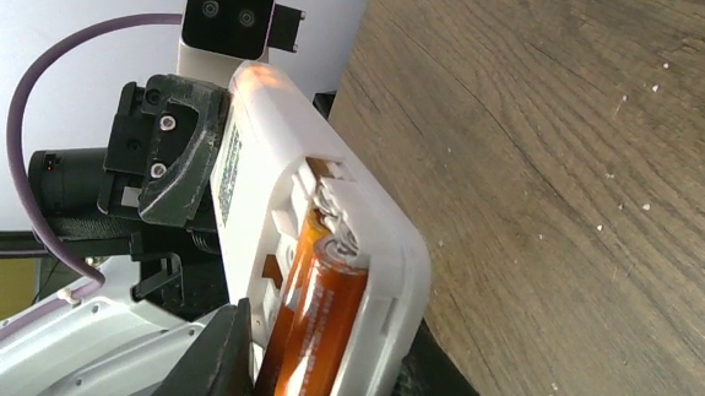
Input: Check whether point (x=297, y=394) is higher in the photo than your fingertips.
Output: no
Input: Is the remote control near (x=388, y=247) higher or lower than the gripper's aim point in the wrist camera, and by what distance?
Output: 3.0 centimeters up
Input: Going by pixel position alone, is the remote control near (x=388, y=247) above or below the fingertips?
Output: above
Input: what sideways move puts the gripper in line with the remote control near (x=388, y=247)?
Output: 0.7 centimeters to the right
